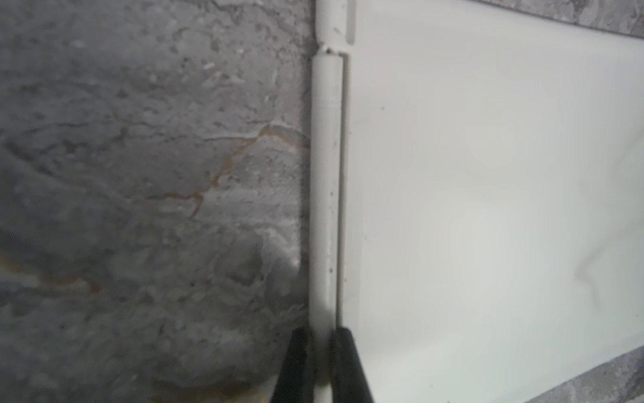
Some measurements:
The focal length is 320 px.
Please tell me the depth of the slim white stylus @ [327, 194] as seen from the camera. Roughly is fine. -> around 0.09 m
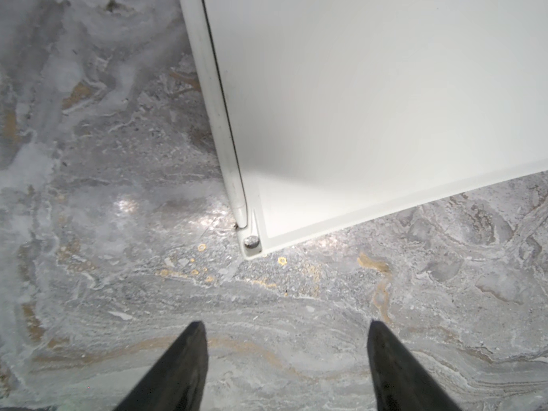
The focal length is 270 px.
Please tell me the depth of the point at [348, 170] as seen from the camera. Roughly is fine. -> around 0.14 m
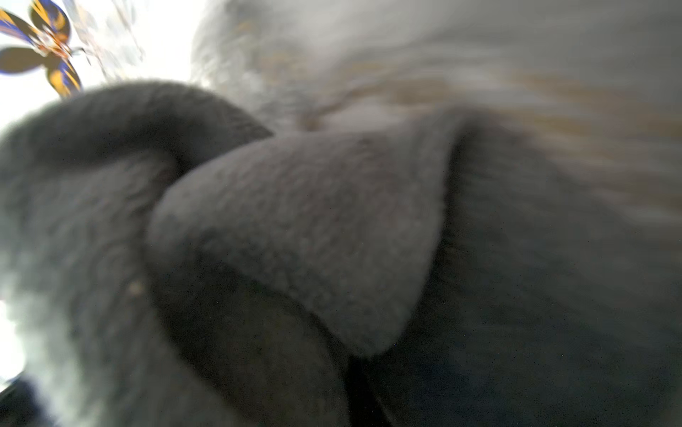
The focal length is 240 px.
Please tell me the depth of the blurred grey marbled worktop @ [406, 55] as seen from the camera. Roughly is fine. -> around 0.05 m
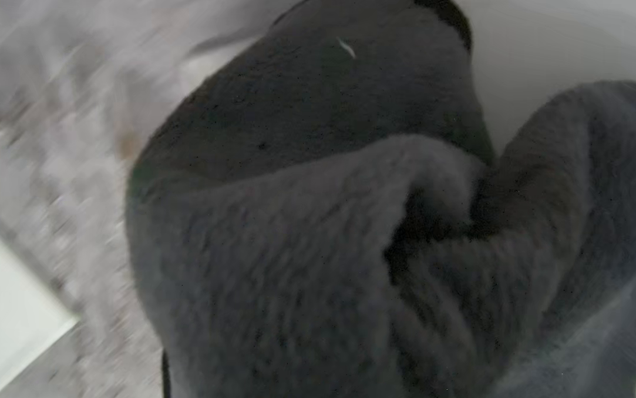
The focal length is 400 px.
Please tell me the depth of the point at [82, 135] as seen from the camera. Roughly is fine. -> around 0.17 m
